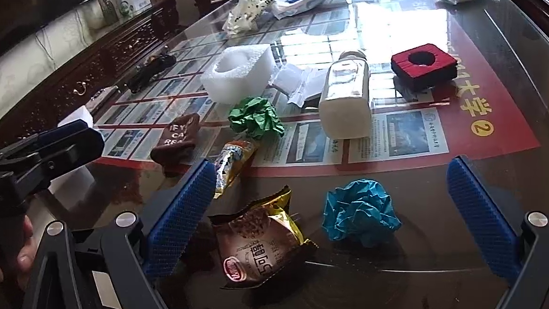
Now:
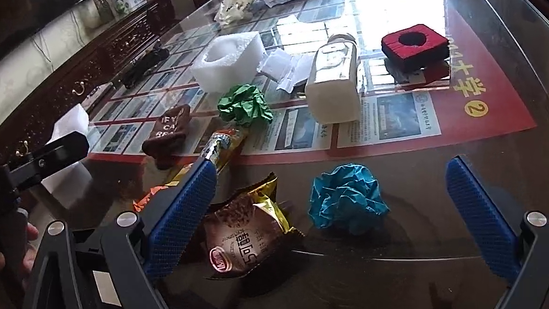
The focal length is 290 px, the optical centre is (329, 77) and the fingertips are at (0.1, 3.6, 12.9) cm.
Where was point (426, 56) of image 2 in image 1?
[435, 76]
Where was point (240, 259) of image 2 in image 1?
[255, 269]
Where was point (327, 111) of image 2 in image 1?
[340, 127]
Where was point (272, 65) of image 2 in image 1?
[283, 79]
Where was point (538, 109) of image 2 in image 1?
[541, 129]
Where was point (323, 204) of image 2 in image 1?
[338, 217]
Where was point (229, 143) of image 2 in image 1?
[241, 155]
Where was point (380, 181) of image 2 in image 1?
[392, 196]
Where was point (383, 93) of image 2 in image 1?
[392, 110]
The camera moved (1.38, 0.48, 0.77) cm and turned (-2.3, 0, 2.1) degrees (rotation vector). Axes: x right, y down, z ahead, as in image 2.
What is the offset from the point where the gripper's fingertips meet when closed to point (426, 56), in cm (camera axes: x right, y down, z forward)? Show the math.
In image 1: (435, 76)
Lens distortion: small
Corrected for the turn = (435, 76) rotated by (2.3, 0, -2.1) degrees = (435, 60)
Parallax in x = 435 - 426 = 9 px, too small to triangulate
Estimated depth ~ 32.8 cm
Right of the camera ~ 11.4 cm
Down from the camera ~ -2.5 cm
From the fingertips = (right, down, depth) - fingertips = (11.4, -2.5, 32.8) - (0.1, 3.6, 12.9) = (11.3, -6.1, 19.9) cm
If I closed now, would that point be between the fingertips? no
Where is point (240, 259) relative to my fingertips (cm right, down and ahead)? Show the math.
In image 1: (255, 269)
Lens distortion: too large to triangulate
Estimated depth ~ 16.2 cm
Right of the camera ~ -6.0 cm
Down from the camera ~ 12.4 cm
From the fingertips = (right, down, depth) - fingertips = (-6.0, 12.4, 16.2) - (0.1, 3.6, 12.9) = (-6.1, 8.8, 3.3) cm
If I closed now, would that point be between the fingertips? no
